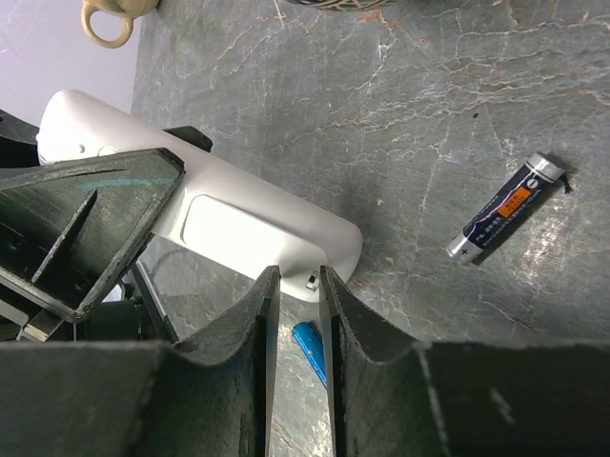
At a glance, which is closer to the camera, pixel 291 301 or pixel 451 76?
pixel 451 76

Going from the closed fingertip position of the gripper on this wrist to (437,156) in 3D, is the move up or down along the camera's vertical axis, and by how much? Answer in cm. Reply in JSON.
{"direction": "up", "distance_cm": 4.6}

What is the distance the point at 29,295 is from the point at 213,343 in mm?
120

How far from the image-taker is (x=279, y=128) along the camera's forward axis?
9.12 inches

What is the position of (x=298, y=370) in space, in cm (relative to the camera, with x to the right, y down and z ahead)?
(-0.3, 8.1, 21.2)

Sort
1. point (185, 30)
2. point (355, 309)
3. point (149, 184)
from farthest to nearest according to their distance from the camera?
point (185, 30) → point (149, 184) → point (355, 309)

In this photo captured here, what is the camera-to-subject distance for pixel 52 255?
0.148 meters

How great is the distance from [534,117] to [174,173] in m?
0.121

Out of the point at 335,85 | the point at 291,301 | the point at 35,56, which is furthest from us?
the point at 35,56

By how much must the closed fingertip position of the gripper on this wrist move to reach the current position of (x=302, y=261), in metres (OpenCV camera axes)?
(0.002, -0.005, 0.001)

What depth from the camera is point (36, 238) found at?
6.13 inches

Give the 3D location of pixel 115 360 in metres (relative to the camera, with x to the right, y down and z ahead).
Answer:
(-0.017, 0.012, 0.033)

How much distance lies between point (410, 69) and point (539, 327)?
10.8cm

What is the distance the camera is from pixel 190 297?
34.9 cm

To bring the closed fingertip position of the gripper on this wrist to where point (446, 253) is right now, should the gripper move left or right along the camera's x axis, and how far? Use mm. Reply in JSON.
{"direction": "right", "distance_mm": 56}

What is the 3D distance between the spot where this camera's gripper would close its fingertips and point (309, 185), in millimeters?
72

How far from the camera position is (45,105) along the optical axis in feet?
1.792

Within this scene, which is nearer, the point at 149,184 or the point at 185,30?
the point at 149,184

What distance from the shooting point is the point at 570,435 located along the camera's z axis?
0.096 feet

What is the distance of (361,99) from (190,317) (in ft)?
0.856

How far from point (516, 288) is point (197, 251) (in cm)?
11.9

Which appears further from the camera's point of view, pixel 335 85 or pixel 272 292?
pixel 335 85

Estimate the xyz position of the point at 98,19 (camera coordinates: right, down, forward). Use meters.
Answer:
(-0.298, -0.306, 0.537)

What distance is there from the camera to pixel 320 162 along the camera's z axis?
0.199 meters

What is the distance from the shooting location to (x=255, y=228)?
0.477 ft

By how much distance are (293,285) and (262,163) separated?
0.116 m

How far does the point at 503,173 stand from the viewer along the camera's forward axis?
123 millimetres
